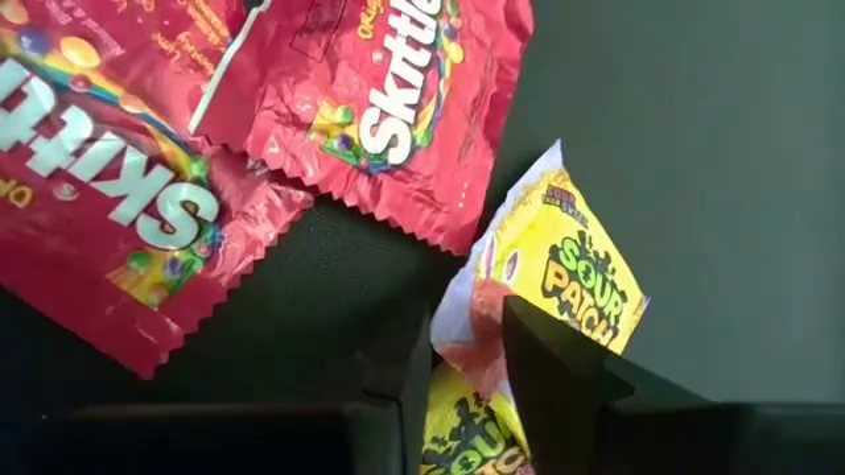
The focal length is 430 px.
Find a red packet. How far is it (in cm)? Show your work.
Location: (141, 219)
Endpoints: (45, 313), (159, 123)
Span in the image = √((159 - 45)² + (313 - 123)²) = 222 px
Real span ≈ 4.0 cm
Distance = focal length × real span / span in the image = 430 × 4.0 / 222 = 7.7 cm
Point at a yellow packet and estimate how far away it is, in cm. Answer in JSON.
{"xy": [470, 446], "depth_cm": 11.2}
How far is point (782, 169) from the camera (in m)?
0.231
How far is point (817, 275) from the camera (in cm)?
25.4
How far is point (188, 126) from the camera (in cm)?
8.4
